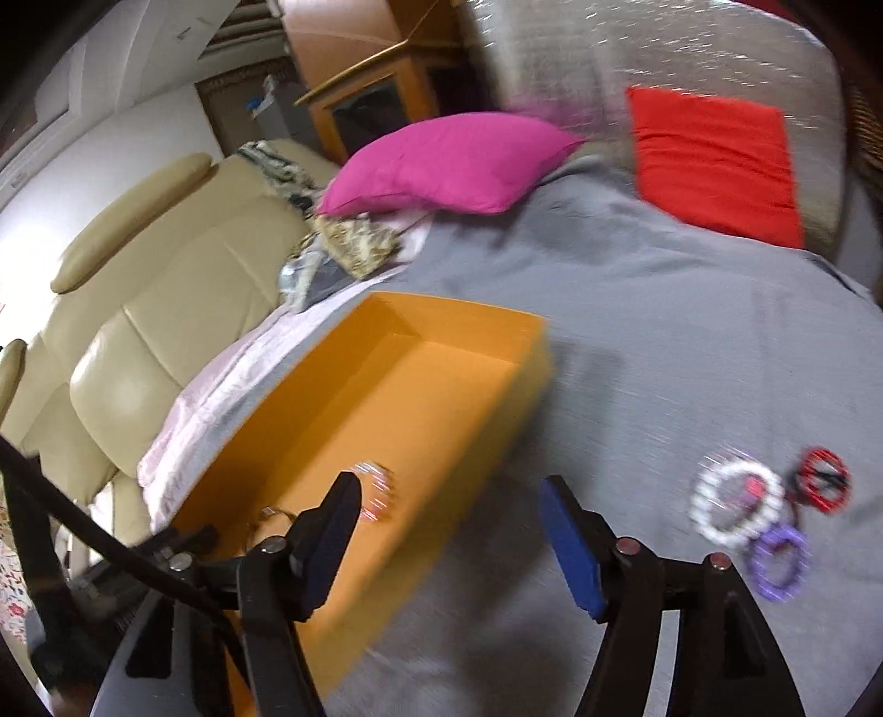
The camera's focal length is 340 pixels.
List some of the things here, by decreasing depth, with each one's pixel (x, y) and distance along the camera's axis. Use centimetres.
1. magenta pillow: [479, 162]; 37.7 cm
2. orange box: [434, 392]; 31.0 cm

